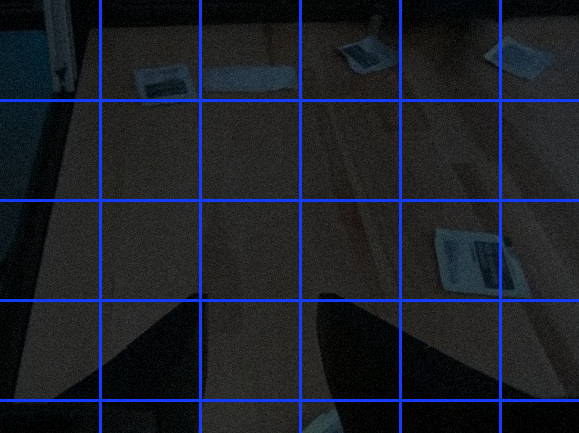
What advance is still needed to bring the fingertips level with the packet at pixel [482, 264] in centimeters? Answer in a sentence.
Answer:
The packet at pixel [482, 264] is 16.7 centimetres ahead.
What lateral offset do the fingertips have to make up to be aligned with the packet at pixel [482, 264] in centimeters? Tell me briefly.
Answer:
Something like 16.2 centimetres right.
